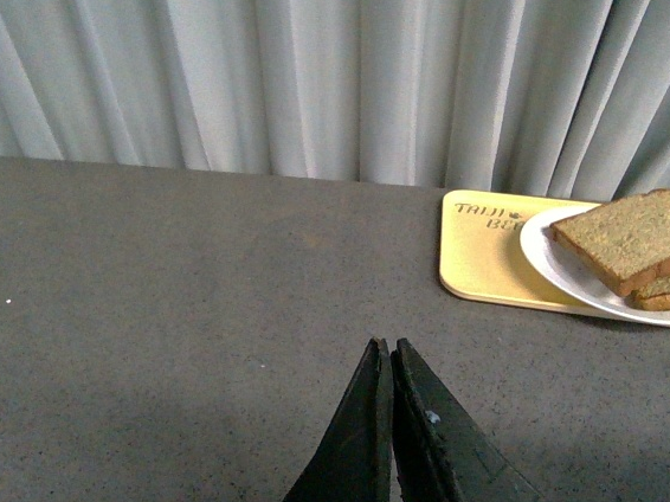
What depth would a depth sensor at the camera report for the surface at column 446, row 435 in cm? Just the number.

7.0

Please tell me the depth of the surface at column 616, row 171 as seen from the camera. Use cm. Just the number.

62.8

Taking depth into account, what's the distance between the surface at column 446, row 435 and the surface at column 616, row 171 in cm? Just the number.

68.0

Estimate depth: the surface at column 212, row 437. Use cm. Just the number.

34.0

depth check: the surface at column 380, row 257 vs the surface at column 302, row 175, which is farther

surface at column 302, row 175

Give me the depth of the surface at column 284, row 384. Use cm. Just the number.

38.1

depth from camera for the surface at column 354, row 92
Use cm. Just the number.

63.3

